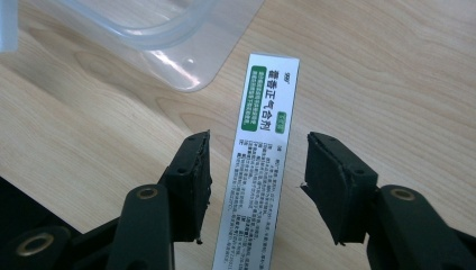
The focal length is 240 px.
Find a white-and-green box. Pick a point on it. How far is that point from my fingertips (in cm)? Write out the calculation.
Where the fingertips would meet: at (256, 149), depth ≈ 11.2 cm
White-and-green box: at (259, 163), depth ≈ 12.1 cm
Ahead = object depth - fingertip depth = 12.1 - 11.2 = 0.9 cm
Right of the fingertips ≈ 0.2 cm
Down from the fingertips ≈ 0.8 cm
Distance = √(ahead² + right² + down²) = √(0.9² + 0.2² + 0.8²) = 1.2 cm
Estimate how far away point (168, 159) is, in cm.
21.9
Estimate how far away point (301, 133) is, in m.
0.220
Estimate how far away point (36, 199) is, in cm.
21.8
